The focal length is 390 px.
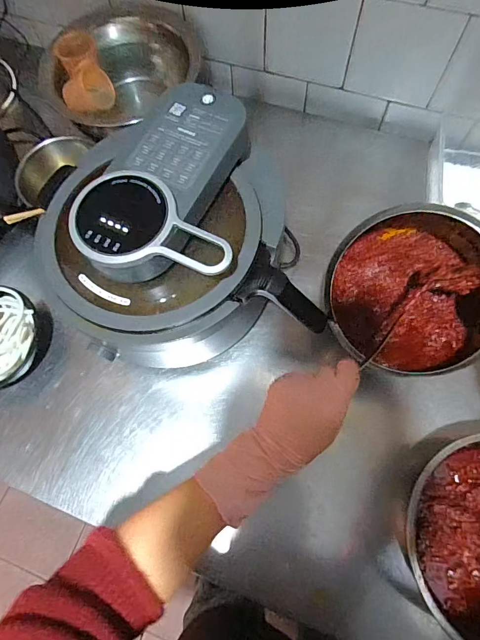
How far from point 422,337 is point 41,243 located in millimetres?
512

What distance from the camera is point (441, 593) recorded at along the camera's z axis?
44.0 cm

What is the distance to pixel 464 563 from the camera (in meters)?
0.454

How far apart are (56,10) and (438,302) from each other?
3.285ft

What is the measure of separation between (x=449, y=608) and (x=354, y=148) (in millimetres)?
772

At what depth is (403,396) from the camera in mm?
601

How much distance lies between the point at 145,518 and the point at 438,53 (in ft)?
2.504

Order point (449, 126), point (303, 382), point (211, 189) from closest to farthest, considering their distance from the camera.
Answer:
point (303, 382) < point (211, 189) < point (449, 126)

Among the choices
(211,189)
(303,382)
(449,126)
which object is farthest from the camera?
(449,126)

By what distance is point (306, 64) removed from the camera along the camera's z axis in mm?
701

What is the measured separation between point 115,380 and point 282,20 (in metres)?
0.666

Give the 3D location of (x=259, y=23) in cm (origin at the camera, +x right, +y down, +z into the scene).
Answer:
(3.4, -51.7, 67.5)

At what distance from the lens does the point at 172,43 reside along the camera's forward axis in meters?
0.624

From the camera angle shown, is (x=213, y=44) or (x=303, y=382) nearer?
(x=303, y=382)

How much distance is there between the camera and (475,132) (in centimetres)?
69.2

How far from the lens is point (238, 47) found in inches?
28.08

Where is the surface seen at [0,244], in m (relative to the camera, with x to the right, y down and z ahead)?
(-0.403, -0.127, 0.650)

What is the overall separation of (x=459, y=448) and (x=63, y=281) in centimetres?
52.2

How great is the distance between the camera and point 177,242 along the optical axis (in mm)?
454

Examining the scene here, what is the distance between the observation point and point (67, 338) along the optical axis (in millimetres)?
632

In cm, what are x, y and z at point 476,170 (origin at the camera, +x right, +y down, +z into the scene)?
(42.9, -27.1, 69.9)

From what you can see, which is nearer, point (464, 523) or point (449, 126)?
point (464, 523)

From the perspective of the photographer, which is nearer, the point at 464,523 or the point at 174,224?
the point at 174,224
